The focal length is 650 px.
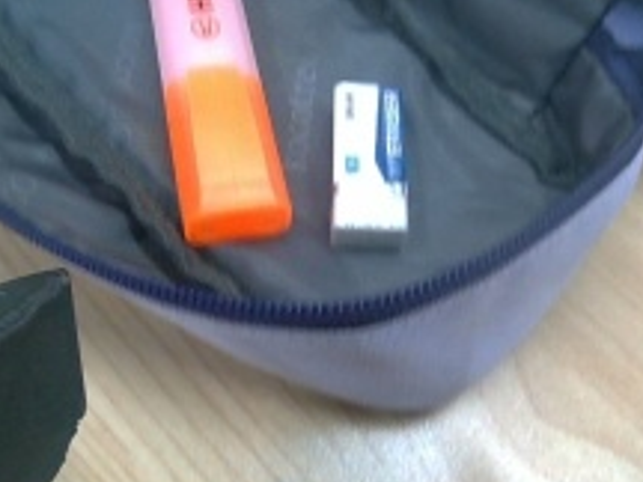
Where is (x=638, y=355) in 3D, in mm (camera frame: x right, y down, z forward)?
(78, 28, 156)

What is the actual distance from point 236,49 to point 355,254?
61 millimetres

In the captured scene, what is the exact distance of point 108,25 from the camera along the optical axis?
0.601 feet

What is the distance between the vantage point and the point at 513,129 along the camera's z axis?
177 mm

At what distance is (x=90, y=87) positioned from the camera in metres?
0.170

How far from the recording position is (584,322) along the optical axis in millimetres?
160

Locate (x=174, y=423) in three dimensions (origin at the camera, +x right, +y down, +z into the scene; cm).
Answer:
(-3.2, 4.0, 14.3)

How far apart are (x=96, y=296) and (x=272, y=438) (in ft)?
0.178

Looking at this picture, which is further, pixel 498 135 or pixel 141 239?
pixel 498 135

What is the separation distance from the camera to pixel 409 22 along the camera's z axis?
0.629ft

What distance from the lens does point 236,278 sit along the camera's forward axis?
0.473ft

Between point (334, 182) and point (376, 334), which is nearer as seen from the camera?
point (376, 334)

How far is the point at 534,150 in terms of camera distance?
17.4 centimetres

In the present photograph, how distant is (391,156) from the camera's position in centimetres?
15.7

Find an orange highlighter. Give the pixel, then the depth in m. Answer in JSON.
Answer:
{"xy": [218, 90], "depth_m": 0.156}

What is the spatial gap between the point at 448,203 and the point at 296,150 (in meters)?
0.041

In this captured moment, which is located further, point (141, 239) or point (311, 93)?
point (311, 93)

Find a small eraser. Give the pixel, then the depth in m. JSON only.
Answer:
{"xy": [364, 165], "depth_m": 0.156}

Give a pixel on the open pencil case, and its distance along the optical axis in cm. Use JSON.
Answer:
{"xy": [424, 328], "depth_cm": 11.9}
